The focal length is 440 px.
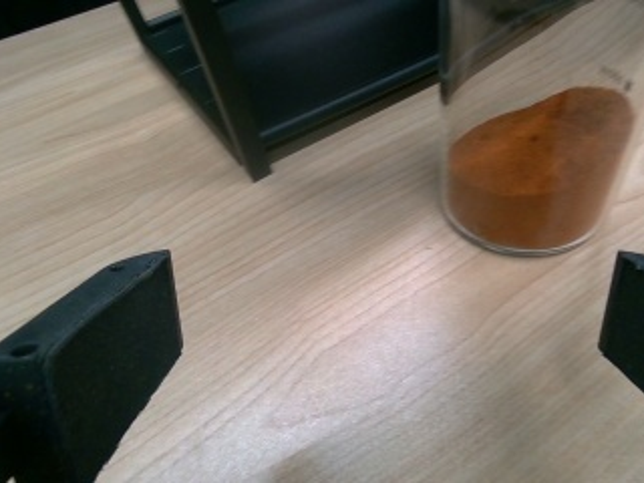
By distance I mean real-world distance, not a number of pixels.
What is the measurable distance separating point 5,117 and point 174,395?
0.280 meters

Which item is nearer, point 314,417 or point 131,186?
point 314,417

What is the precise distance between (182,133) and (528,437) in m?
0.226

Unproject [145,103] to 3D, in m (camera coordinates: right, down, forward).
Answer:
(-0.115, -0.090, 0.290)

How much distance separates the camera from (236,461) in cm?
12.1

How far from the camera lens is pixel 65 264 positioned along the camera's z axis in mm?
191

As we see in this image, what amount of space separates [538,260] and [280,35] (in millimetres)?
242

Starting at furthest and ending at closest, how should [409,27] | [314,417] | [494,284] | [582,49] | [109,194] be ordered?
[409,27] → [109,194] → [494,284] → [314,417] → [582,49]

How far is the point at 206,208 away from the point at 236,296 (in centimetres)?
5.8

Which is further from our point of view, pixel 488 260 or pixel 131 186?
pixel 131 186

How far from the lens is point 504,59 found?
11.1cm

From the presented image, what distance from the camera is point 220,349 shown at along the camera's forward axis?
14.8 centimetres

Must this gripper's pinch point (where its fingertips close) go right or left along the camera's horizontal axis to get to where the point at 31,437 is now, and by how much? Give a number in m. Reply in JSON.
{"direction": "left", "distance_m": 0.053}

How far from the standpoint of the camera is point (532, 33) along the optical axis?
4.06 inches

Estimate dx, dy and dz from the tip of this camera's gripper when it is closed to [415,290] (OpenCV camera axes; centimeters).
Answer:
(1.7, 1.1, 3.9)

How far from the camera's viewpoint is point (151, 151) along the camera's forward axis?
0.246m

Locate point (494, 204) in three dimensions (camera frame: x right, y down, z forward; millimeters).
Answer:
(56, -12, 140)

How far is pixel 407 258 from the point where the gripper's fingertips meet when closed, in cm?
5.3

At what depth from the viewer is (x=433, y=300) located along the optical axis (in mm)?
147

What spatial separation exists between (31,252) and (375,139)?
0.168 metres

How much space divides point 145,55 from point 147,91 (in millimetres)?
69

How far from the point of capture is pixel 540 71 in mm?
109

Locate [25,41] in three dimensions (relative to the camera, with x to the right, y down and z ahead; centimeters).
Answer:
(-29.0, -19.6, 43.7)

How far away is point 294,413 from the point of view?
12.8 centimetres

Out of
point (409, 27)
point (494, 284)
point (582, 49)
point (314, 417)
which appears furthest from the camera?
point (409, 27)

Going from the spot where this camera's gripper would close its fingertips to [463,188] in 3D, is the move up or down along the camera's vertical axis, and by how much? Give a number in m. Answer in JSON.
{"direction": "up", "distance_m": 0.025}
